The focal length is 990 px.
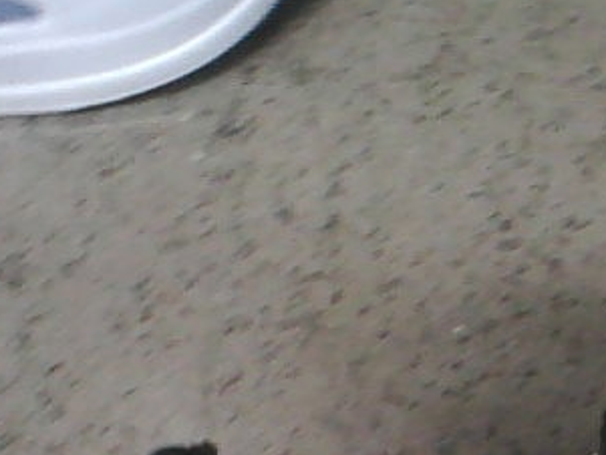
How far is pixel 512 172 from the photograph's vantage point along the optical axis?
0.238m

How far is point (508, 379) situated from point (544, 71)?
79mm

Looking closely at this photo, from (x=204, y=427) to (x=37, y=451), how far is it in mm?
37

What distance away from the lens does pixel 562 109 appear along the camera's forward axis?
242mm

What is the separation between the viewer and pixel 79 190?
248mm

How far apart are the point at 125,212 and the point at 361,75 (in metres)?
0.068

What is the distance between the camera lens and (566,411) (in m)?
0.218

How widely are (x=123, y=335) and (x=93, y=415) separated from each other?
1.9 centimetres

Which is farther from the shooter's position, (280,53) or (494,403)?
(280,53)

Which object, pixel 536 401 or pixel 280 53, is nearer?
pixel 536 401

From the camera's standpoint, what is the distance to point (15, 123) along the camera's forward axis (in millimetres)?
256

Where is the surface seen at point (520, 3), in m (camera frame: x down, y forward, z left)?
(-0.058, 0.254, -0.056)

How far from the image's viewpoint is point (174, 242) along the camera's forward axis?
9.47 inches

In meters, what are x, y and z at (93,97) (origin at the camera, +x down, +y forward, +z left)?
(-0.031, 0.247, 0.050)

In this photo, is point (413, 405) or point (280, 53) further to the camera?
point (280, 53)

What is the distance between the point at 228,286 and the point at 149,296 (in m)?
0.018

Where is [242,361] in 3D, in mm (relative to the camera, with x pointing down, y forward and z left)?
(31, 229, 14)

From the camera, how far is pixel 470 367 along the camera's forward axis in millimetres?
223

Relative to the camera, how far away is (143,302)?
23.6 centimetres

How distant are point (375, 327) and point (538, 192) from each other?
5.2cm

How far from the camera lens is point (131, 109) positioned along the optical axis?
0.834 ft
